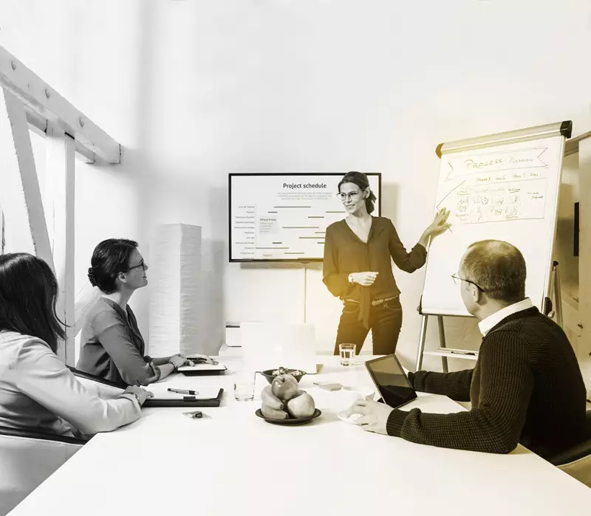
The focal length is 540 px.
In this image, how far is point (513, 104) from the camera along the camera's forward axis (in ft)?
13.0

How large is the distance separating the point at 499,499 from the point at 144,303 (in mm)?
3250

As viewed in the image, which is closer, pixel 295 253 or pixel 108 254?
pixel 108 254

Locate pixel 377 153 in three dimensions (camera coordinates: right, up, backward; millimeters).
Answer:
(605, 765, -4000)

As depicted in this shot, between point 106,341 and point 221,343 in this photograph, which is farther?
point 221,343

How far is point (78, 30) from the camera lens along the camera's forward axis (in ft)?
13.0

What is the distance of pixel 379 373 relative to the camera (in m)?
1.81

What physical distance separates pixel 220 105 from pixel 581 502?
3508mm

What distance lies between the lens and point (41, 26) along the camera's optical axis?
13.0 feet

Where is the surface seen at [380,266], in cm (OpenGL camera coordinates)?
(61, -6, -392)

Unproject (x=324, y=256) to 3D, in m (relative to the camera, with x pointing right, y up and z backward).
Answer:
(0.21, 0.01, -3.94)

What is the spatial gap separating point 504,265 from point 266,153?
259 centimetres

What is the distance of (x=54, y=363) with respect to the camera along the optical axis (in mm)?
1522

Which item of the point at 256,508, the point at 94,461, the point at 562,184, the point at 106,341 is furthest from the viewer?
the point at 562,184

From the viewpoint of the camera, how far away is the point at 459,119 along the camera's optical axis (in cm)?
400

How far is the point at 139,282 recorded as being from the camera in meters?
2.55

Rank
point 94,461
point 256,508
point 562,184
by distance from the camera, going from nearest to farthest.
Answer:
point 256,508 < point 94,461 < point 562,184

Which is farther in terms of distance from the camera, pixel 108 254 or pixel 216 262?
pixel 216 262

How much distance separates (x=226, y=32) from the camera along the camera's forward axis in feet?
13.2

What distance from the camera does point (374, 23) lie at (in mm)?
4023

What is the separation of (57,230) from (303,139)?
5.96 feet

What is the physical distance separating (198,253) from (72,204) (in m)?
0.93

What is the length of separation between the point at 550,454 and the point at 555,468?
1.24 feet
